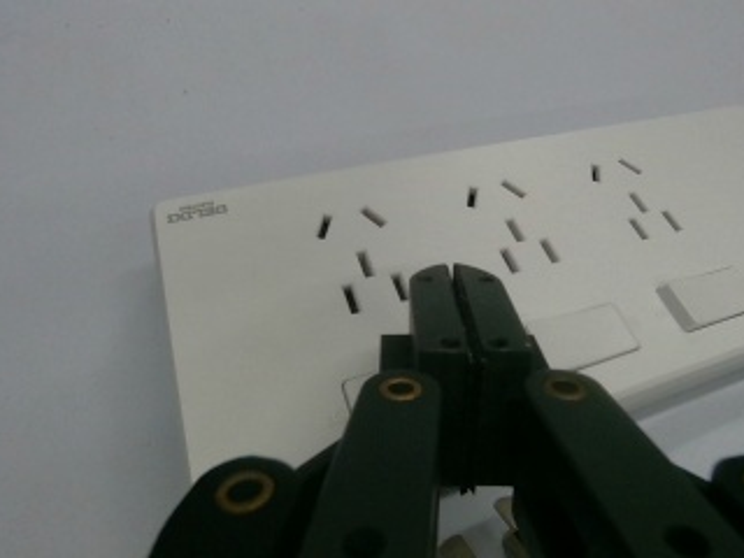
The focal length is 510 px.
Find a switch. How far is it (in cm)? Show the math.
Location: (710, 296)
Endpoints: (704, 275), (718, 319)
Apparent size = sqrt((718 - 704)**2 + (319 - 275)**2) = 46 px
True size ~ 1.3 cm
Depth = focal length * true size / apparent size = 510 * 1.3 / 46 = 14.4 cm
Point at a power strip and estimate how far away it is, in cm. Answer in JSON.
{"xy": [687, 252], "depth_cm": 14.6}
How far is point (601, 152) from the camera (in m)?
0.167
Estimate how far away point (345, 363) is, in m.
0.115
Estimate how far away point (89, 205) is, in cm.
16.0
